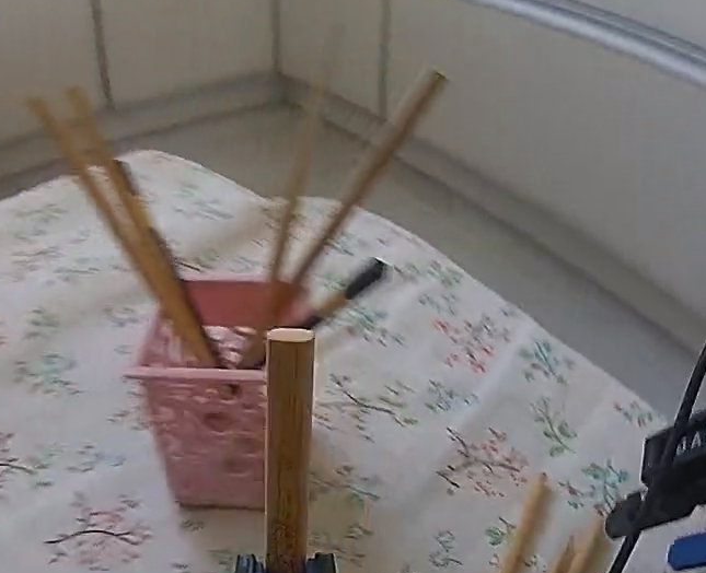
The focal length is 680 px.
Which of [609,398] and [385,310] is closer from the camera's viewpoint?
[609,398]

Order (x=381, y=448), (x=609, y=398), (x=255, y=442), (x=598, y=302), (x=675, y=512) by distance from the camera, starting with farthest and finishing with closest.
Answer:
(x=598, y=302) → (x=609, y=398) → (x=381, y=448) → (x=255, y=442) → (x=675, y=512)

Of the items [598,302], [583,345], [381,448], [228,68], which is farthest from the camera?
[228,68]

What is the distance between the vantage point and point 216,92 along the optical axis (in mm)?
1471

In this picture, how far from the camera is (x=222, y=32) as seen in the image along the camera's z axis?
4.592 ft

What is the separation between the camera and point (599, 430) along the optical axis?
397 mm

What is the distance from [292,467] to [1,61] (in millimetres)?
1306

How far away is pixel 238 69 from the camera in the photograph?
1472 millimetres

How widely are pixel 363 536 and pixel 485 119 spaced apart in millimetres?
856

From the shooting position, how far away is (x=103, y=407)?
39.5 cm

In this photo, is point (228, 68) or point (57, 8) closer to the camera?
point (57, 8)

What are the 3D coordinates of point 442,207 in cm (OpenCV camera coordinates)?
(15.8, -14.2, 118.3)

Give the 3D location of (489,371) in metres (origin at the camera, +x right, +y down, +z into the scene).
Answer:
(0.090, 0.054, 0.437)

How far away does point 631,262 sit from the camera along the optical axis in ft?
2.965

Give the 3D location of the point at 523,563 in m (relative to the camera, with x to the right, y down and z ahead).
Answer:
(0.090, 0.138, 0.317)

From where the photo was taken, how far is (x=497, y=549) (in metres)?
0.325

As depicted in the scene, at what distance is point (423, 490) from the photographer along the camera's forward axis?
355mm

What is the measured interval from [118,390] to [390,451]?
176 millimetres

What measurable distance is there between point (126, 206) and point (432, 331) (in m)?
0.238

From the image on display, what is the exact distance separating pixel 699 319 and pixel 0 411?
2.747 feet

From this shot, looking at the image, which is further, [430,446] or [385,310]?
[385,310]

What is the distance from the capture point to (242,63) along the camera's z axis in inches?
57.88

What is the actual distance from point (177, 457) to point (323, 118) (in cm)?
123.0
